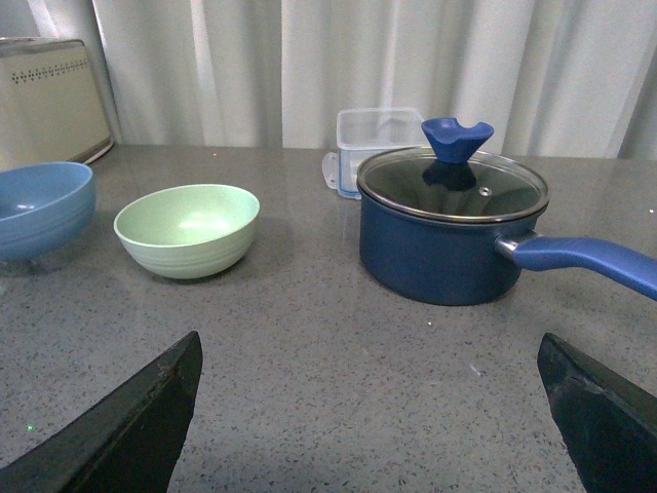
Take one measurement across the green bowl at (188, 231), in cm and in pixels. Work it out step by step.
Physical span ≈ 11.3 cm
Edges: (121, 241), (256, 222)
Span in the image = √((256 - 121)² + (241 - 222)²) = 136 px
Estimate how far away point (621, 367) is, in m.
0.291
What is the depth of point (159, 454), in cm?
8.0
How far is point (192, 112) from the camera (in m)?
0.727
